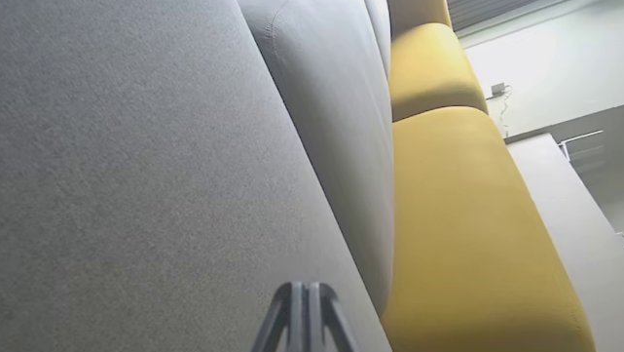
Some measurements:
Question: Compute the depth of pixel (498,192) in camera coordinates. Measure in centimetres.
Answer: about 111.9 cm

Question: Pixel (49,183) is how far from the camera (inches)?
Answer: about 6.8 in

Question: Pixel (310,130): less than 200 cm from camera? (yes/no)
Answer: yes

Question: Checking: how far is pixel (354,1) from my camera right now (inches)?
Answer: about 49.9 in

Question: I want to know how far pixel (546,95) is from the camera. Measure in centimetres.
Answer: about 212.8 cm

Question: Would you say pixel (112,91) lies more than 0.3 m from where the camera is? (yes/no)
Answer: no

